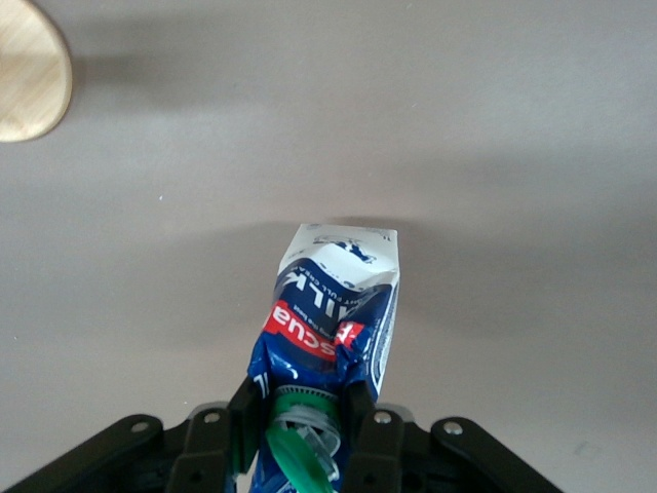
Query: Can you tell how far the round green cap at pixel <301, 446> is from the camera?
Result: 0.129 meters.
Query: Tell me how far into the scene point <86, 387> sits, measured from the camera.
Result: 0.433 meters.
Query: Need the farther of point <610, 175> and point <526, 409> from the camera.
Result: Point <526, 409>.
Query: What's the z-distance of point <179, 142> from the camera?
Result: 0.361 meters.
Query: Depth to point <482, 233>, please.
Result: 0.377 meters.
Query: What depth does the camera see point <472, 391> at?
Result: 0.422 meters.
Query: What depth would a depth sensor at the camera report for point <230, 435>?
Result: 0.109 meters.
